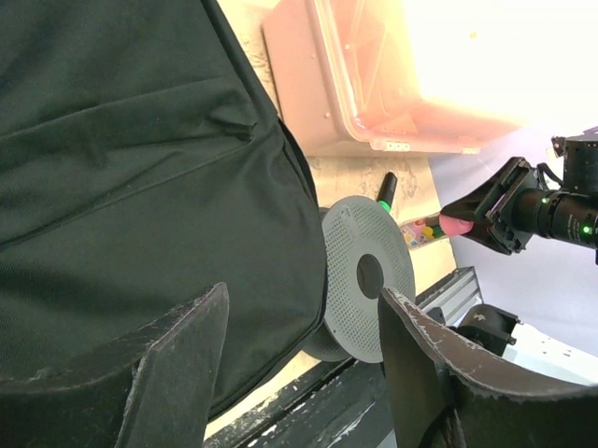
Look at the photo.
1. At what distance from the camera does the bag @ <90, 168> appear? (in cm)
Roughly 27.1 cm.
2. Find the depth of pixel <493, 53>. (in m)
Depth: 0.556 m.
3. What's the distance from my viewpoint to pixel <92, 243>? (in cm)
It's 27.6 cm away.
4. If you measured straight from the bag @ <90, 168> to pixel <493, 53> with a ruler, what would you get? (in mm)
approx 544 mm
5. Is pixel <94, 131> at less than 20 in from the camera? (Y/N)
Y
